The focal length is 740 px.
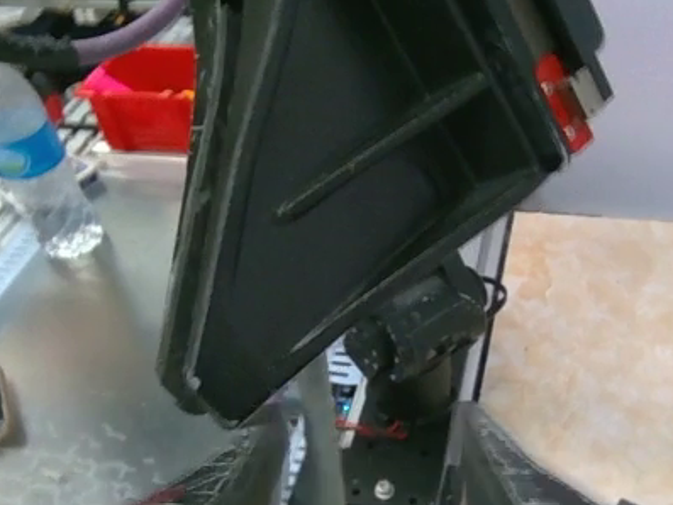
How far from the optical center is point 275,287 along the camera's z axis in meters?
0.13

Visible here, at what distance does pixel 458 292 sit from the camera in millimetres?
463

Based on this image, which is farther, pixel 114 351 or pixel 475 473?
pixel 114 351

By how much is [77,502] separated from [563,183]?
21.42 inches

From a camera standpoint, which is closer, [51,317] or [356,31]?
[356,31]

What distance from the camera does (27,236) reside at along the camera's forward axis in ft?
2.63

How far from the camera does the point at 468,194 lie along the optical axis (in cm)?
15.1

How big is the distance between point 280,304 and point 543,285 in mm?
545

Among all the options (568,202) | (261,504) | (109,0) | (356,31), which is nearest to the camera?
(261,504)

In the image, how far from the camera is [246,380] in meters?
0.13

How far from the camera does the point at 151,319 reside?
2.223 feet

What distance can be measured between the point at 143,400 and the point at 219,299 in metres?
0.51

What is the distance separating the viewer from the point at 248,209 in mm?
131

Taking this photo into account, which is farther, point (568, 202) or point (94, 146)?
point (94, 146)

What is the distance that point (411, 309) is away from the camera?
0.46 m

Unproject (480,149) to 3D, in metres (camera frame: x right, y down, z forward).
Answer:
(0.029, -0.020, 0.148)

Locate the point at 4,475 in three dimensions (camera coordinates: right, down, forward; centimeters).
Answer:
(-25.3, 17.1, 56.5)

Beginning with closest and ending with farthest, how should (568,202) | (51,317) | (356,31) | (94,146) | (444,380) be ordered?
(356,31) < (444,380) < (51,317) < (568,202) < (94,146)

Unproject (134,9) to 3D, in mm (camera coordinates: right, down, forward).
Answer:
(-318, -384, 1229)

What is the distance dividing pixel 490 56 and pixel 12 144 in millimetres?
613

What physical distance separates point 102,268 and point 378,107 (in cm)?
64.3

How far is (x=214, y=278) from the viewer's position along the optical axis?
0.417 feet

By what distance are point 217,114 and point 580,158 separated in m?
0.65
